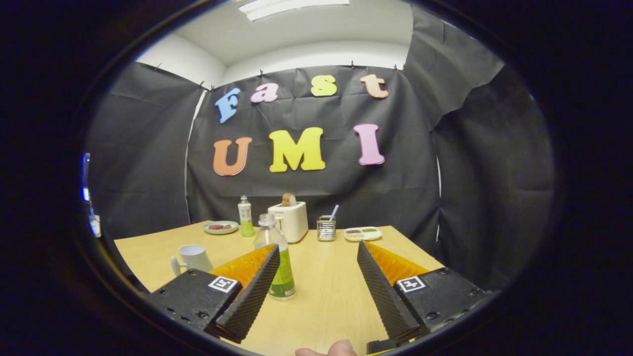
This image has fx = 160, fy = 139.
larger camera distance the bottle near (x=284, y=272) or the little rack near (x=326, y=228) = the little rack
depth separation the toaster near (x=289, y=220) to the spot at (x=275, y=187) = 32 cm
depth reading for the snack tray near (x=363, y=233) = 61 cm
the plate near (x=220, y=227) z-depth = 68 cm
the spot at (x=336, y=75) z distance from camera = 100 cm
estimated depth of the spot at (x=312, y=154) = 94 cm
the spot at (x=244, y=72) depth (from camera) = 110 cm
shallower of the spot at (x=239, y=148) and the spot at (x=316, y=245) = the spot at (x=316, y=245)
